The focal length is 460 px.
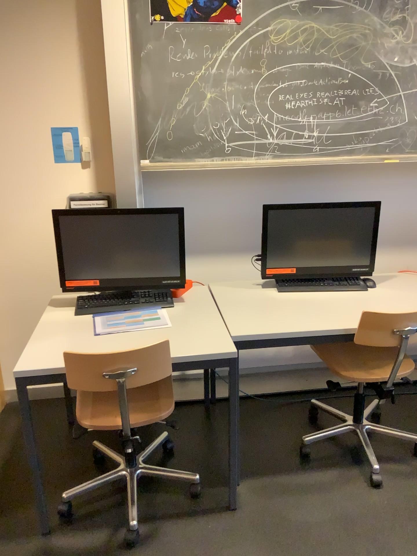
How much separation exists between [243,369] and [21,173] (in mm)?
1670

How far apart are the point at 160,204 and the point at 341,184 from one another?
1044 mm

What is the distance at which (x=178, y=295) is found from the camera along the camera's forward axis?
2262 millimetres

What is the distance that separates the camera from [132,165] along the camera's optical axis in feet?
7.34

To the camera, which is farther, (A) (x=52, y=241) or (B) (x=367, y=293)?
(A) (x=52, y=241)

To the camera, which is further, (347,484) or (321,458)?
(321,458)

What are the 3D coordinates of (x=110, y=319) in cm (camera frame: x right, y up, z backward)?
(-42, -21, -202)

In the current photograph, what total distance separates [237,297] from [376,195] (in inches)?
44.0

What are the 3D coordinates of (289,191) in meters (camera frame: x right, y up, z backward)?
(0.46, 0.46, -2.63)

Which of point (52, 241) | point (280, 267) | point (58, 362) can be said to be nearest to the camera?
point (58, 362)

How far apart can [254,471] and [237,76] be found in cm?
186

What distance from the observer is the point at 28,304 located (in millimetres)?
2621

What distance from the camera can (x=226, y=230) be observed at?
8.74 ft

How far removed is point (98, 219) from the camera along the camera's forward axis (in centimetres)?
208

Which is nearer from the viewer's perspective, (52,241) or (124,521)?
(124,521)

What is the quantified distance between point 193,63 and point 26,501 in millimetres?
2107

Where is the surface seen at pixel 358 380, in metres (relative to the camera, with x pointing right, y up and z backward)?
(0.66, -0.47, -2.03)

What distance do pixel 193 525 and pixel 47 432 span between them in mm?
970

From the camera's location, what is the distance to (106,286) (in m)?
2.20

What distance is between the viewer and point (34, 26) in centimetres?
225

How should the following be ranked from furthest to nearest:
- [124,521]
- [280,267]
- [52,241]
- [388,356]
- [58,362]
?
[52,241] → [280,267] → [388,356] → [124,521] → [58,362]

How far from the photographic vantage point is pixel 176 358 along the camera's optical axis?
171cm

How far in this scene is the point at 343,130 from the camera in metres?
2.33
